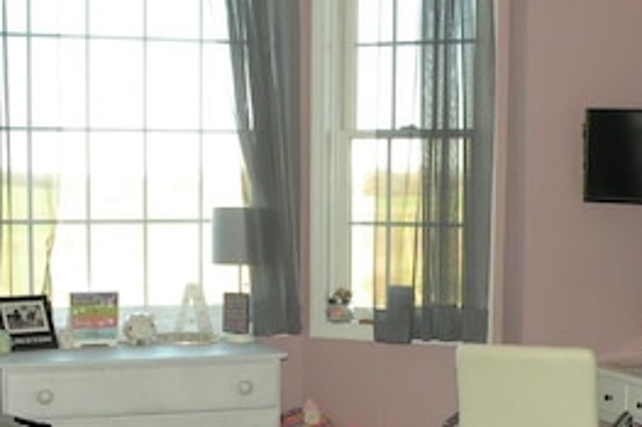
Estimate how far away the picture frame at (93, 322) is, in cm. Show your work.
Endpoints: (93, 291), (93, 345)
Physical size ≈ 20.7 cm
Size in pixels = 345 - 291 = 54 px
Focal length ≈ 1270 px
Depth = focal length × physical size / size in pixels = 1270 × 20.7 / 54 = 486.8 cm
